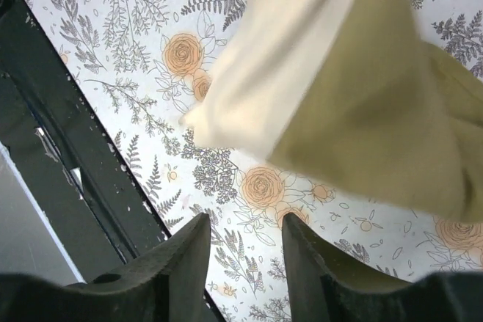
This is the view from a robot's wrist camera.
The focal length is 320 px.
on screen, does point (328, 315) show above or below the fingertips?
Below
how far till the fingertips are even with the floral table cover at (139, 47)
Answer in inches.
8.6 in
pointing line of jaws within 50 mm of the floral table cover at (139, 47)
No
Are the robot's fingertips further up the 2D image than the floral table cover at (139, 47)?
No
